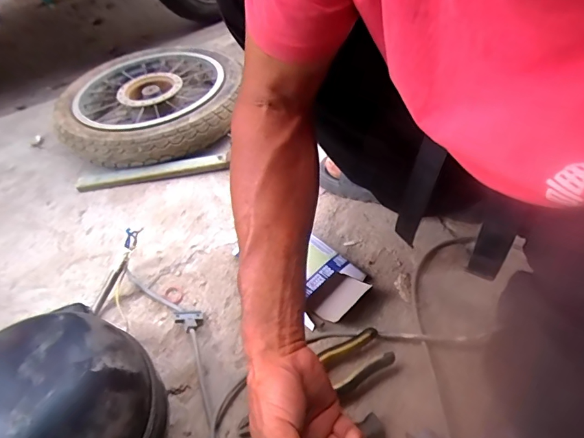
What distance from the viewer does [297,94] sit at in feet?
1.22

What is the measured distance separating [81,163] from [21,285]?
0.29 metres

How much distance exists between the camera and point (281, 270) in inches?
15.04

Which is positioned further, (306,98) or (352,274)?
(352,274)

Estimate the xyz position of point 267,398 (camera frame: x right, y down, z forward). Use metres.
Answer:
(-0.020, 0.143, 0.328)

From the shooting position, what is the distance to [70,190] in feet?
2.58

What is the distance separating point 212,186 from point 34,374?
446mm

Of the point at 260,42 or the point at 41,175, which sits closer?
the point at 260,42

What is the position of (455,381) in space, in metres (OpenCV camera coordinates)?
(0.193, 0.192, 0.486)

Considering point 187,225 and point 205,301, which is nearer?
point 205,301

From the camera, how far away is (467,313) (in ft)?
1.79

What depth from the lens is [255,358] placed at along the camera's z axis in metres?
0.36

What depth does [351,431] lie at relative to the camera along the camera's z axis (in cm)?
34.1

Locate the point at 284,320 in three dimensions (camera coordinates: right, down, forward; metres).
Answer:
(-0.007, 0.092, 0.375)

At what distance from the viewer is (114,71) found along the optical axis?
961 millimetres

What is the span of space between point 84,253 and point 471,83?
619 millimetres

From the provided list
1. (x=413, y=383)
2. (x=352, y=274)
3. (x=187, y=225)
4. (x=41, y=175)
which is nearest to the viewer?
(x=413, y=383)

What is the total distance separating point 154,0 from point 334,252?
136.7cm

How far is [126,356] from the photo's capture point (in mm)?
365

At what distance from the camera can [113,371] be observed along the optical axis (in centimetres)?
34.7

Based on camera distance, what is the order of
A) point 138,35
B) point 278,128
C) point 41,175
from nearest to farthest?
1. point 278,128
2. point 41,175
3. point 138,35

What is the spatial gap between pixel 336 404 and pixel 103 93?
33.75 inches

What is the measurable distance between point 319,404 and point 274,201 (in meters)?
0.18
